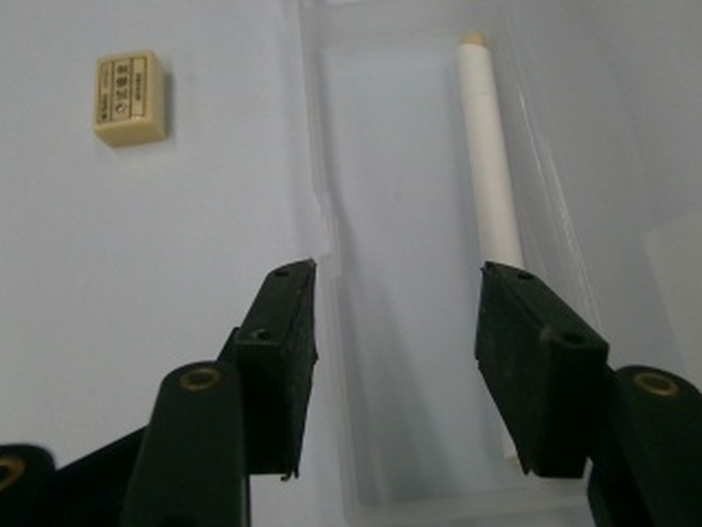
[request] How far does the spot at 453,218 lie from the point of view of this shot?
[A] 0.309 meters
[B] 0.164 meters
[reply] [B] 0.164 meters
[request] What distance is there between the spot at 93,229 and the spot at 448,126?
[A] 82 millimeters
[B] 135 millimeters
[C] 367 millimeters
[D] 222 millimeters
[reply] [B] 135 millimeters
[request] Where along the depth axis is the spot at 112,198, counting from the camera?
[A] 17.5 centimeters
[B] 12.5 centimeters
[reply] [A] 17.5 centimeters
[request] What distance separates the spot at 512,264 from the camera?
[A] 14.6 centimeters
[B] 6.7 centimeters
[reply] [A] 14.6 centimeters
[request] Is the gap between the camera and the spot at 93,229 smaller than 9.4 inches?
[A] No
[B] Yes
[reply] [B] Yes
